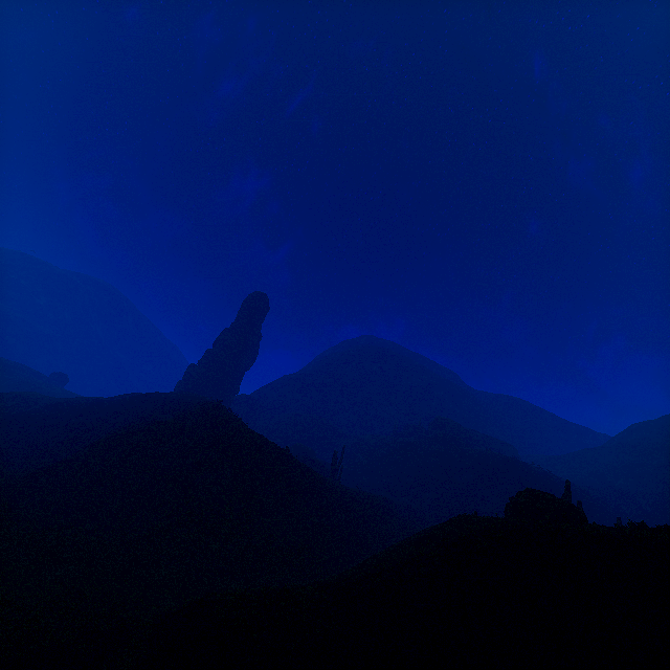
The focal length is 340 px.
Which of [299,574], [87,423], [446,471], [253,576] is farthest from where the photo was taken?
[446,471]

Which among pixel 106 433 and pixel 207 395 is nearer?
pixel 106 433

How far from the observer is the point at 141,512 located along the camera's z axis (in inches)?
940

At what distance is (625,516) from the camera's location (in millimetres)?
44906

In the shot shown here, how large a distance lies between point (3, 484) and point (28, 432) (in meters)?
16.3

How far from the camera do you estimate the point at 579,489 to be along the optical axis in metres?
48.6

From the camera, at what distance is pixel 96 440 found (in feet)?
113

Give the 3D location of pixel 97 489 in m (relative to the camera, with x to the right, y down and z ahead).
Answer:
(-18.15, 11.82, 25.64)

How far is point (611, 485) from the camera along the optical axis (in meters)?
52.6

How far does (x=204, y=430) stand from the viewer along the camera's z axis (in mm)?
34406

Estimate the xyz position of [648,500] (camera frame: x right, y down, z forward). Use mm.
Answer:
(43755, 23156, 46750)

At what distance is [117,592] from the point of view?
51.8 ft

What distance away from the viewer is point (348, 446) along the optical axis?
66.1 meters

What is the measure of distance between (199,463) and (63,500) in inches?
366

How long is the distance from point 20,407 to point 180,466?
36.6 metres

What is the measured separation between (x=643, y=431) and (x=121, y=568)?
81.1m

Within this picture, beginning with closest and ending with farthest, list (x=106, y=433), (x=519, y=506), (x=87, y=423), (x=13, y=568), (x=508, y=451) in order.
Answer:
(x=13, y=568), (x=519, y=506), (x=106, y=433), (x=87, y=423), (x=508, y=451)

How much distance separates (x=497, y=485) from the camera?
150 ft

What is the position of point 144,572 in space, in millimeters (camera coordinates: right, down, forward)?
(-10963, 13681, 19328)

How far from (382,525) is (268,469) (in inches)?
553

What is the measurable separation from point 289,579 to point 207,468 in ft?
34.3

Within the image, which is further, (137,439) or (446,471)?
(446,471)

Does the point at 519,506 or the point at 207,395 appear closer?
the point at 519,506
